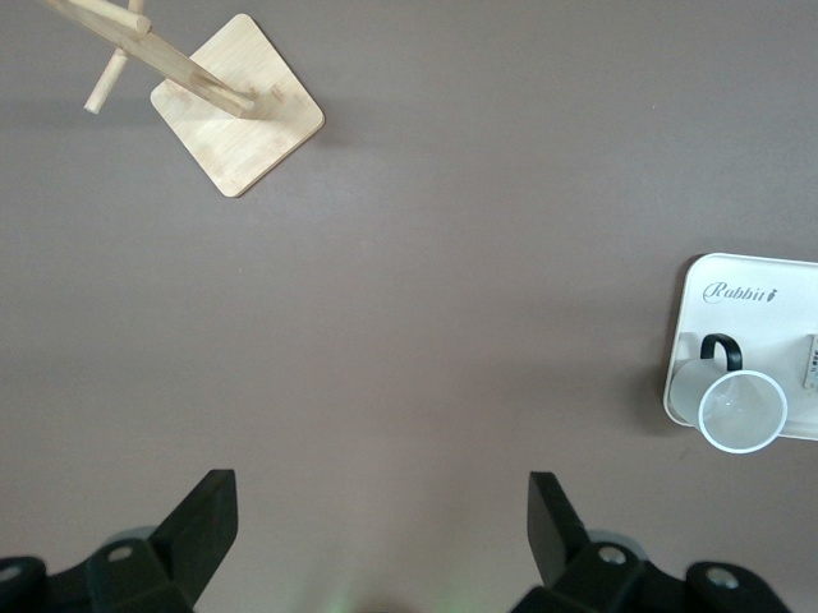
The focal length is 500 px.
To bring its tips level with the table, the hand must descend four hundred seventy-six millimetres.
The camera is six hundred twenty-eight millimetres above the table.
